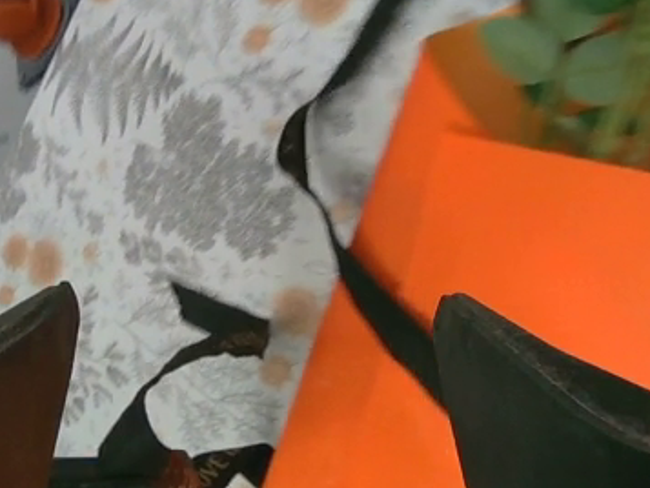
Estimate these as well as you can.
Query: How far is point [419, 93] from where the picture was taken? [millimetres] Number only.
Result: 370
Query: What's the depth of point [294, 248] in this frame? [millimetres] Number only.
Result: 449
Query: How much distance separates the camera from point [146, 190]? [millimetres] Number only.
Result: 517
